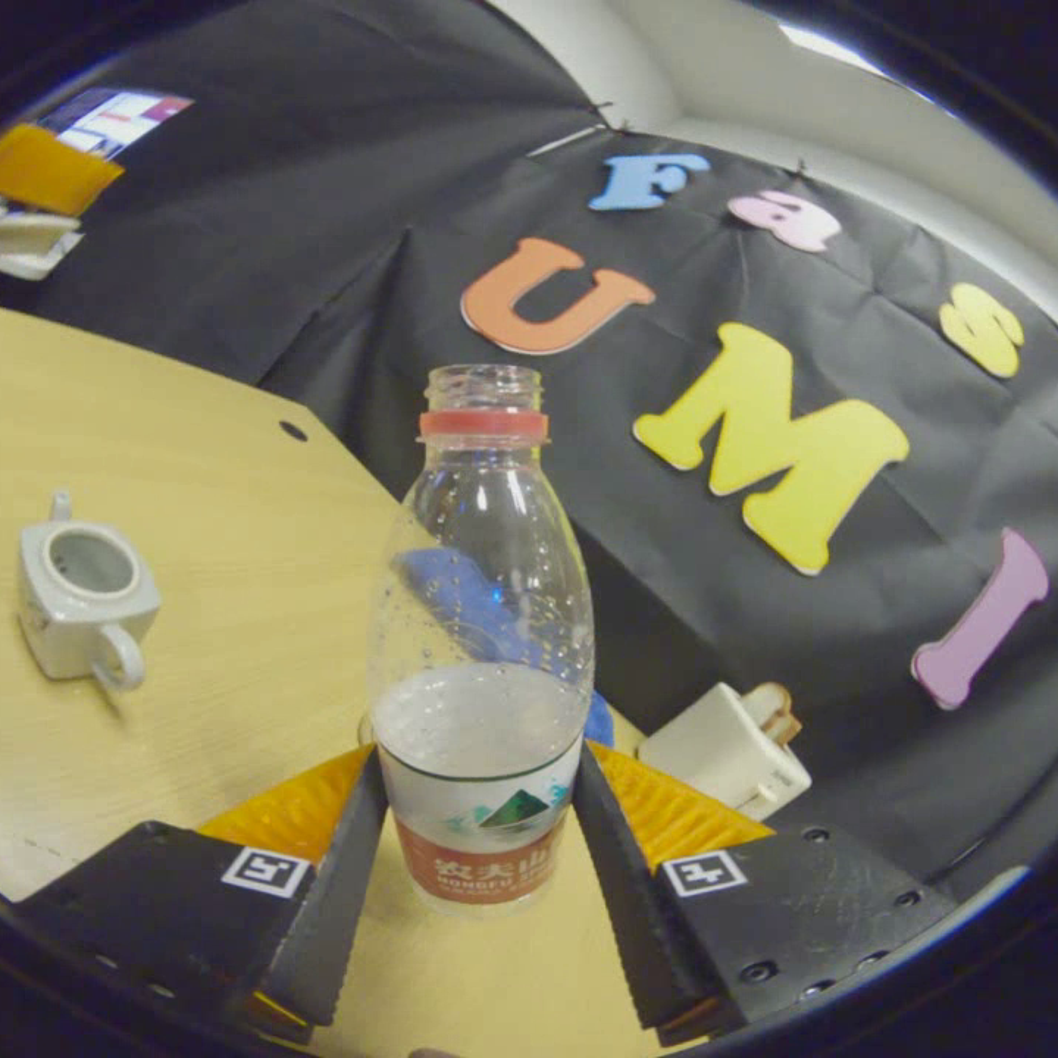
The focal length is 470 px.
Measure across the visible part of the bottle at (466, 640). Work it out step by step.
Physical size ≈ 5.3 cm
Edge pixels: (371, 640), (592, 640)
Size in the image = 592 − 371 = 221 px
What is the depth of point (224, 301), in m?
0.784
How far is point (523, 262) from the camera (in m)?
0.825
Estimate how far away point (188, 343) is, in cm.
80.1
